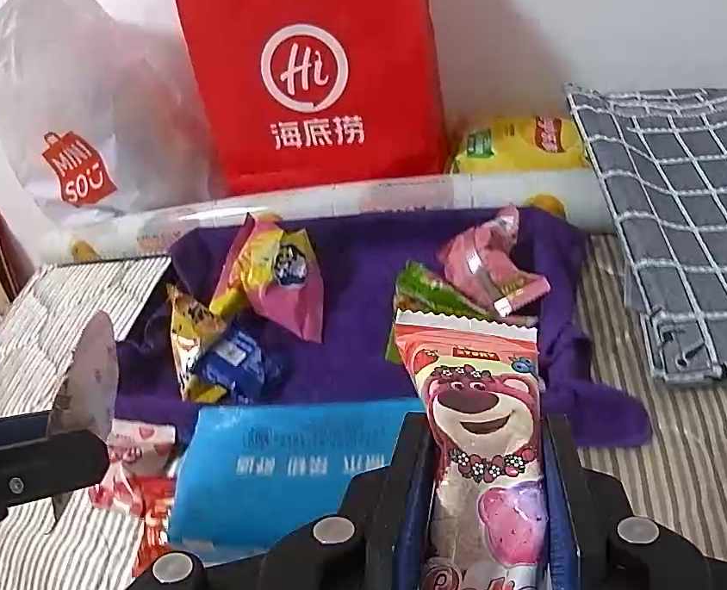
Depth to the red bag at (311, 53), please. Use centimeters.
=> 43.5 centimeters
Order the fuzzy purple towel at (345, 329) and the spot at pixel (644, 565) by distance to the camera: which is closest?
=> The spot at pixel (644, 565)
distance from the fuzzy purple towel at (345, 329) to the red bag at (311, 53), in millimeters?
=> 241 millimeters
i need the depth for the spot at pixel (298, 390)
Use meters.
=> 0.367 meters
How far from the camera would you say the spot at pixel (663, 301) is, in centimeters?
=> 30.2 centimeters
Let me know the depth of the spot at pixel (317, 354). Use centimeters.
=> 38.8 centimeters
